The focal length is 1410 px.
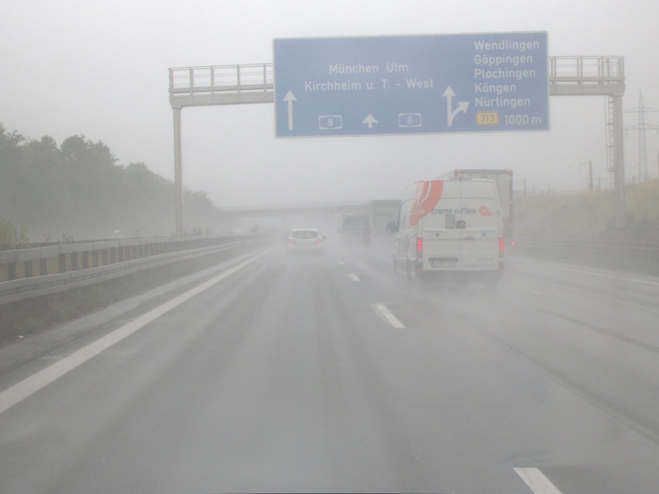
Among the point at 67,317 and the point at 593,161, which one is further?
the point at 593,161

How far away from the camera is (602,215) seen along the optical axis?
66.4 meters

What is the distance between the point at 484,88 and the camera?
66.5 meters

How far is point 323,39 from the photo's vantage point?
2616 inches

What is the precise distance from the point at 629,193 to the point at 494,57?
898 cm

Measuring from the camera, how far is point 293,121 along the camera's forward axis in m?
66.7

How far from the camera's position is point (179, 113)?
6637 centimetres

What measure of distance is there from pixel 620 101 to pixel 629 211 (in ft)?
16.8

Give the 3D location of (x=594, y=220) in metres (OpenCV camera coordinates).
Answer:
(12.46, -1.23, 66.38)

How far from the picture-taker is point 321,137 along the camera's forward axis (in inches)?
2628

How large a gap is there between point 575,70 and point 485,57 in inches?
167

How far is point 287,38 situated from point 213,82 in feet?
13.2

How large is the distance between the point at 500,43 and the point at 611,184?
837 cm

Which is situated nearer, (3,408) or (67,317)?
(3,408)

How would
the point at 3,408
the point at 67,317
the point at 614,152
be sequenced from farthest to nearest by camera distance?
the point at 614,152 > the point at 67,317 > the point at 3,408

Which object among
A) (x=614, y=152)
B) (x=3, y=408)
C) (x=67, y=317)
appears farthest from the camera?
(x=614, y=152)

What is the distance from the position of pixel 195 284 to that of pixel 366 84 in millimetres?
12402

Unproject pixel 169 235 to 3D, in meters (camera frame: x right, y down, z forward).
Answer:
(-7.56, -0.55, 66.51)

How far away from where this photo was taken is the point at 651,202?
65.9m

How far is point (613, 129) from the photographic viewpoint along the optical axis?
2600 inches

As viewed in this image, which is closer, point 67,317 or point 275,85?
point 67,317

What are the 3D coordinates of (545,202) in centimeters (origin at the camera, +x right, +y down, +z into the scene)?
(1020, -207, 6665)

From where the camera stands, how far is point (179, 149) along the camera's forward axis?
66.4 metres
